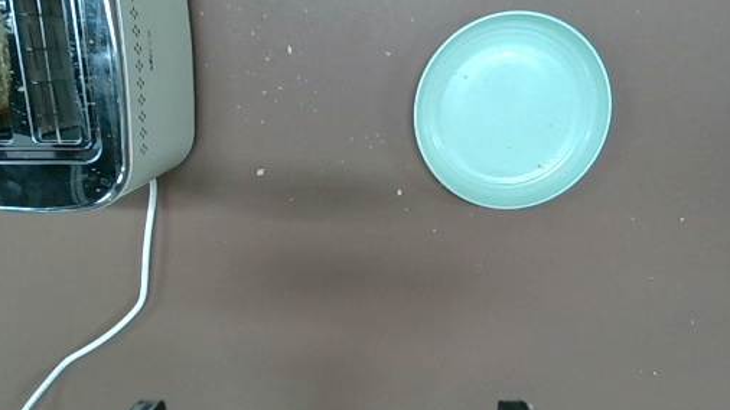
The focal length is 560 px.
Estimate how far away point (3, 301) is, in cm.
64.9
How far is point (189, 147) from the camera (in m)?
0.58
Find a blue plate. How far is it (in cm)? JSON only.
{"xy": [514, 94], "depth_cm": 57.0}
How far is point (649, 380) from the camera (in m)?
0.66
